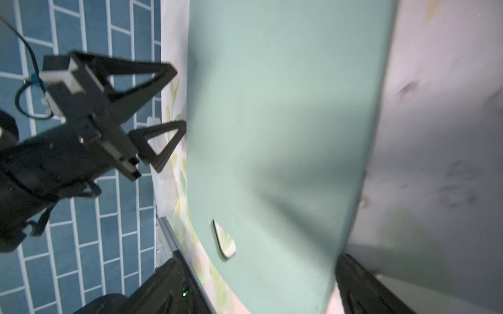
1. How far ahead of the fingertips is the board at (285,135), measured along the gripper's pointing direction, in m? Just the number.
0.046
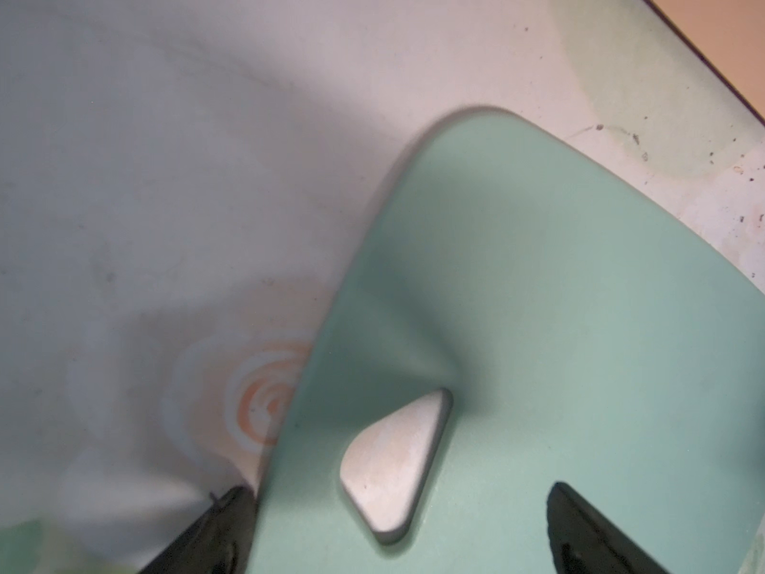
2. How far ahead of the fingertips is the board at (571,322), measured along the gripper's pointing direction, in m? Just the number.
0.047
